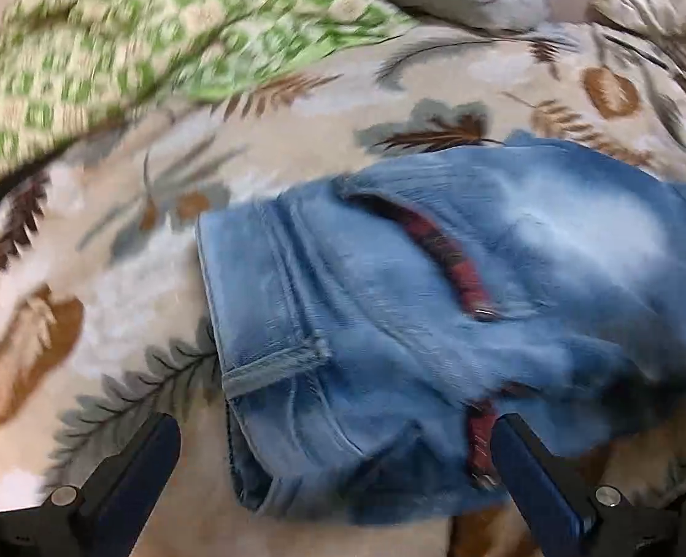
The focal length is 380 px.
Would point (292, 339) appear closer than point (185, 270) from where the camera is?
Yes

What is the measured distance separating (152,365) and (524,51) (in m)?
0.576

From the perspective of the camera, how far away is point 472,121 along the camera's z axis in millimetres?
337

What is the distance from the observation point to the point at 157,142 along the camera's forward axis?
342mm

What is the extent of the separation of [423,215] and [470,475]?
0.145 m

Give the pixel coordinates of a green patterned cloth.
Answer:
(138, 29)

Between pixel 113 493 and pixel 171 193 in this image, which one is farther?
pixel 171 193

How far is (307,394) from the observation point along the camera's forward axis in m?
0.173

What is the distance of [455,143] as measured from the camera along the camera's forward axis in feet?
1.046

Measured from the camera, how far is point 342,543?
0.560 ft

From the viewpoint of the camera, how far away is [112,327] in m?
0.237

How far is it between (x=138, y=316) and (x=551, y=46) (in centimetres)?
63.0

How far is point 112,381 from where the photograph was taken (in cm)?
21.5

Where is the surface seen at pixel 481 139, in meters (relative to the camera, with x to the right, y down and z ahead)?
(0.130, -0.132, 0.322)

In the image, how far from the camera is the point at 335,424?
16.9 centimetres

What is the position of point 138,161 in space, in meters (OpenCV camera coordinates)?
(-0.206, -0.123, 0.331)

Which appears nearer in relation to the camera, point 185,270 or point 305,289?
point 305,289

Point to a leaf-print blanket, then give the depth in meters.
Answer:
(101, 287), 0.257 meters

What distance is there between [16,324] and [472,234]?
0.369 meters
